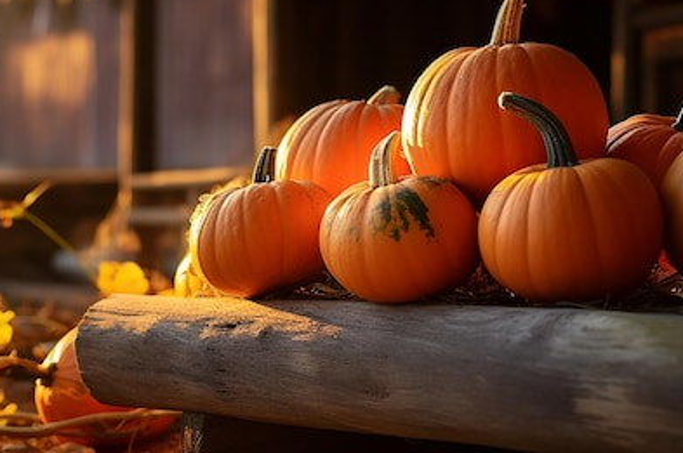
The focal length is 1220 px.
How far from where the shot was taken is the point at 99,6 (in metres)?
11.8

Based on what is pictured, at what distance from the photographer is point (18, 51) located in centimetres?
1290

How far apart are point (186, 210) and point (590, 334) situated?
5.39 m

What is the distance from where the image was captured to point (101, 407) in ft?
12.9

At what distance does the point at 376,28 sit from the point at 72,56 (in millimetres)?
3551

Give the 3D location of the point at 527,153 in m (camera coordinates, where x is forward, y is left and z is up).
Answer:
(2.82, -0.43, 0.17)

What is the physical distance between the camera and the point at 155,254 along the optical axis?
8203 millimetres

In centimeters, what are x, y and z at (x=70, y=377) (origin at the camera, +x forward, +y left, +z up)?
(384, 86, -48)

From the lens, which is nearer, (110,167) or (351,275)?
(351,275)

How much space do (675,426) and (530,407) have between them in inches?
11.0

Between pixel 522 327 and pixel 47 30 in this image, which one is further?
pixel 47 30

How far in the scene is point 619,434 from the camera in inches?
87.0

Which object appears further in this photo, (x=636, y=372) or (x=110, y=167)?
(x=110, y=167)

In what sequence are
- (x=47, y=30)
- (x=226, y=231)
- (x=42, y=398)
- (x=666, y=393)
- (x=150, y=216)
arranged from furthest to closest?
(x=47, y=30) → (x=150, y=216) → (x=42, y=398) → (x=226, y=231) → (x=666, y=393)

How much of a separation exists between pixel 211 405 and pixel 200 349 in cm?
14

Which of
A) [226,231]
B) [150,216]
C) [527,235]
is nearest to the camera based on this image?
[527,235]

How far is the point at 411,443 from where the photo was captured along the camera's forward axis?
124 inches

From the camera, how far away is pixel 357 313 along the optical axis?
270 centimetres

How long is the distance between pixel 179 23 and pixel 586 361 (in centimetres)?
926

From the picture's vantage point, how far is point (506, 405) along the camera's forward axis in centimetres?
235

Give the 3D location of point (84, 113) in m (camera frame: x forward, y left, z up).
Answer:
(11.99, 2.55, 1.12)

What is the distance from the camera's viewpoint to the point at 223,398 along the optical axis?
2847 mm

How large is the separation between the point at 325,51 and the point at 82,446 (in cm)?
654
